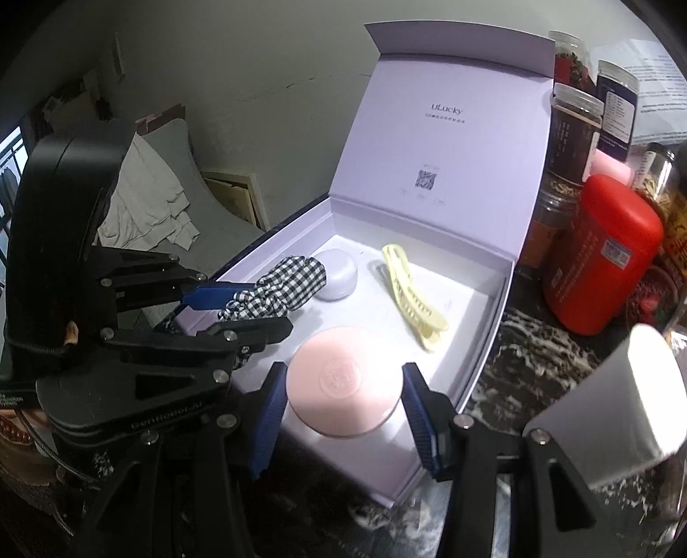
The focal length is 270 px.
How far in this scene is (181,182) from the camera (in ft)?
2.473

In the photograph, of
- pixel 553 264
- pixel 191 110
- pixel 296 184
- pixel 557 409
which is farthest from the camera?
pixel 191 110

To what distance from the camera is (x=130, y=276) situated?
0.118 m

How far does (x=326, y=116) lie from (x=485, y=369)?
1.825ft

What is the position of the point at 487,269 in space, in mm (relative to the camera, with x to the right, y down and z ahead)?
(140, -11, 240)

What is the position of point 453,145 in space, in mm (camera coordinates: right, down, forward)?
(111, -138, 237)

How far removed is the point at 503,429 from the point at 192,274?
253 millimetres

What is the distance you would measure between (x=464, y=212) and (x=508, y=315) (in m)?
0.115

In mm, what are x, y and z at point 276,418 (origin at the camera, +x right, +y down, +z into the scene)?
(-25, 52, 90)

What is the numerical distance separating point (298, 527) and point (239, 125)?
0.906m

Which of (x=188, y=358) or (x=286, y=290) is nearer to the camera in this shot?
(x=188, y=358)

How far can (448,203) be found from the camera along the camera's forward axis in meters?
0.245

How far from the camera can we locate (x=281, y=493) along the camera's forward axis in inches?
5.88

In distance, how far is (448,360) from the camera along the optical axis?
214 mm

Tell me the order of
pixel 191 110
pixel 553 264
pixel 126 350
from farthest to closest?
pixel 191 110 → pixel 553 264 → pixel 126 350

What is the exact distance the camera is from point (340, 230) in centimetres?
34.0

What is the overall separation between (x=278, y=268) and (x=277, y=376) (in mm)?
88

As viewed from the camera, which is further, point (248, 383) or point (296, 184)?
point (296, 184)

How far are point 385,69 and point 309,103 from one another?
30.5cm

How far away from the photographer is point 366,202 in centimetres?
29.3

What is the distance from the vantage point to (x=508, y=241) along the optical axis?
0.714 ft

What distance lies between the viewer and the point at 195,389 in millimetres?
87

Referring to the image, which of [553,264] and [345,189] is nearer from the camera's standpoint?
[553,264]
